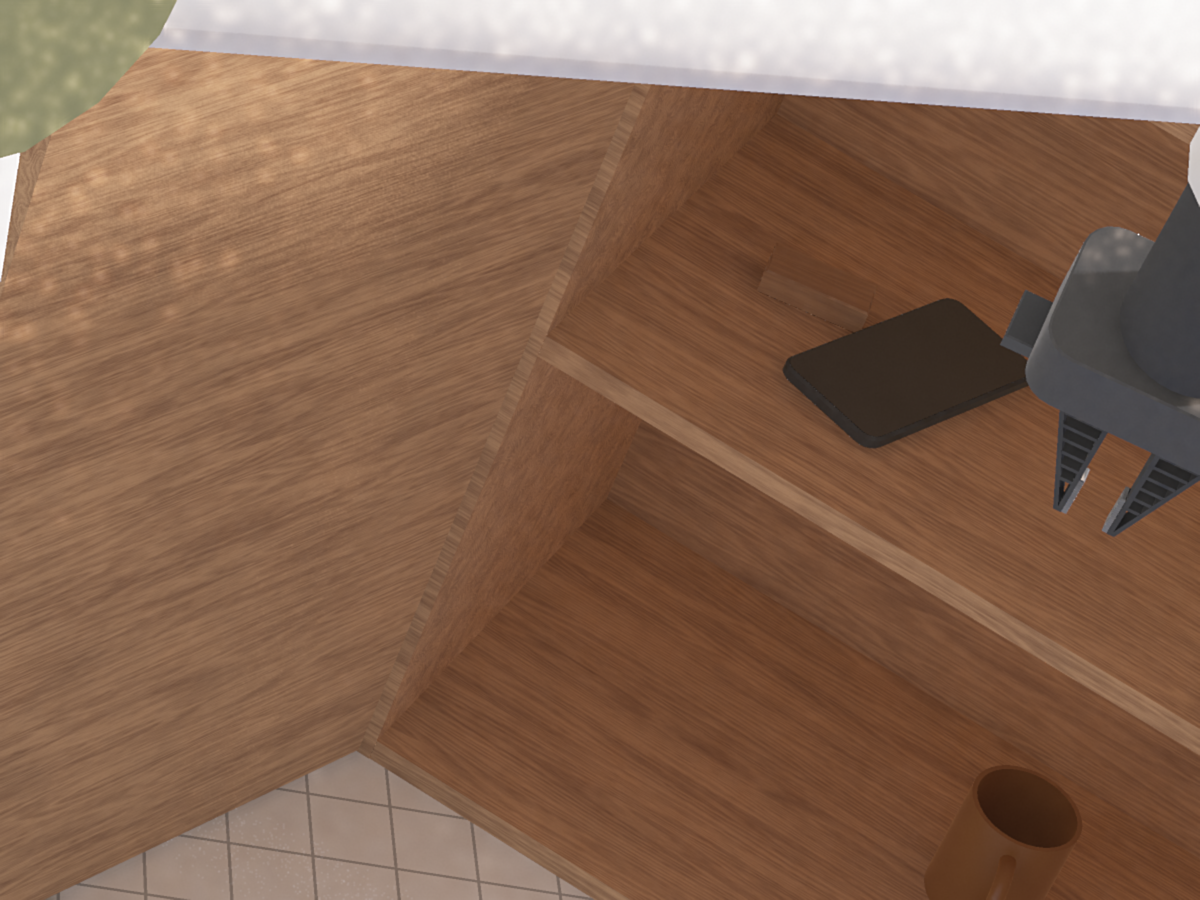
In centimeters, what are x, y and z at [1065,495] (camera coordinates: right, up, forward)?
(13.9, -1.4, 128.7)

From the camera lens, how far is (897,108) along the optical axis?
8.080 feet

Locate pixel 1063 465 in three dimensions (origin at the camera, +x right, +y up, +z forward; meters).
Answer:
(0.137, -0.005, 1.274)

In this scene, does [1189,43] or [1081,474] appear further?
[1081,474]

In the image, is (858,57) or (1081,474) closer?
(858,57)

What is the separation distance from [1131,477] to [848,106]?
291mm

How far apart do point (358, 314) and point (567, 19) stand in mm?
1302

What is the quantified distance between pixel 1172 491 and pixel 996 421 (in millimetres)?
1080

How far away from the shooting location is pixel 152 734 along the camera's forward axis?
2.249 metres

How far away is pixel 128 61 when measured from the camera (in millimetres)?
729

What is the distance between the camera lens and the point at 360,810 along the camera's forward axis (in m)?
2.420

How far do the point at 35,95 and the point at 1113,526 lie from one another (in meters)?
0.629

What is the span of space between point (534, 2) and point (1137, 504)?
515mm

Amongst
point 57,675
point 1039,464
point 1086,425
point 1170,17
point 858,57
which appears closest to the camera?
point 858,57

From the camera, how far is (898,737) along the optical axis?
2.601 meters

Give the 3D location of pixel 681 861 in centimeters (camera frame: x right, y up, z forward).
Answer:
(4.6, -23.4, 245.4)

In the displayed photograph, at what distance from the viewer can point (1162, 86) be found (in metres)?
0.979

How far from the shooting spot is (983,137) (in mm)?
2446

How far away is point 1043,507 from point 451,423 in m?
0.318

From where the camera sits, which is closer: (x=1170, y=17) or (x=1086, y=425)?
(x=1170, y=17)

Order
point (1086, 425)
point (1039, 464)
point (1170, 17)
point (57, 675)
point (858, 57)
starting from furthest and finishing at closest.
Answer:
point (1039, 464), point (57, 675), point (1086, 425), point (1170, 17), point (858, 57)

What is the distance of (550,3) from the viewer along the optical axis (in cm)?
80.8

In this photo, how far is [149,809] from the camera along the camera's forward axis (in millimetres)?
2306
